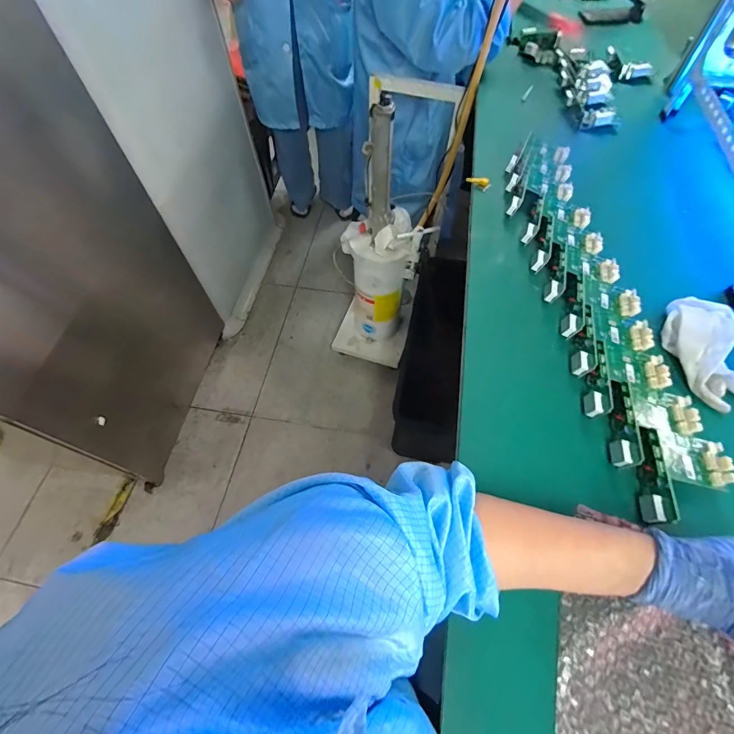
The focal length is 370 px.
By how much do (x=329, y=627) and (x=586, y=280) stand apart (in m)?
0.536

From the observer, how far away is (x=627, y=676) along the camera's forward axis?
32.2cm

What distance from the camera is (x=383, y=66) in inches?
40.92

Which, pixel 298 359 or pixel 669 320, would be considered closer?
pixel 669 320

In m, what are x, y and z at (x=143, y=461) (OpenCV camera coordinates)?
(-0.656, 0.278, 1.061)

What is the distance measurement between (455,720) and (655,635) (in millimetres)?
199

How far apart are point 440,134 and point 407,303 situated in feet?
1.750

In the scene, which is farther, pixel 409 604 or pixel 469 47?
pixel 469 47

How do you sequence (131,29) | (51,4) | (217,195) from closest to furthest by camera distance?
(51,4) → (131,29) → (217,195)

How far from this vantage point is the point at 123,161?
88.0 cm

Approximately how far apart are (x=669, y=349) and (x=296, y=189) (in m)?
1.759

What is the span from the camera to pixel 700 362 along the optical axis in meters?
0.457

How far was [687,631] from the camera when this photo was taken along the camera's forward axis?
0.340 metres

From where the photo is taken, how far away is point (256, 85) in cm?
130.5

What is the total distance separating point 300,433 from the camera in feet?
4.075

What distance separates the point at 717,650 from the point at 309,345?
1256 mm

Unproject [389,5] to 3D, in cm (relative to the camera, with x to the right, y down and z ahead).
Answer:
(5.2, -88.5, 92.3)

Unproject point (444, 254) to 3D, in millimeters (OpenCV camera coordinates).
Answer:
(277, -405, 1346)

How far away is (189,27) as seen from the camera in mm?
1074

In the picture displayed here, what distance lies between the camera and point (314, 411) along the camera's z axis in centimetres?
128.1

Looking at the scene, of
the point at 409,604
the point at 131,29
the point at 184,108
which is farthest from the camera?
the point at 184,108

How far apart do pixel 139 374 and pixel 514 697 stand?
3.293 feet

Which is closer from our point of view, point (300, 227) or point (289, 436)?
point (289, 436)
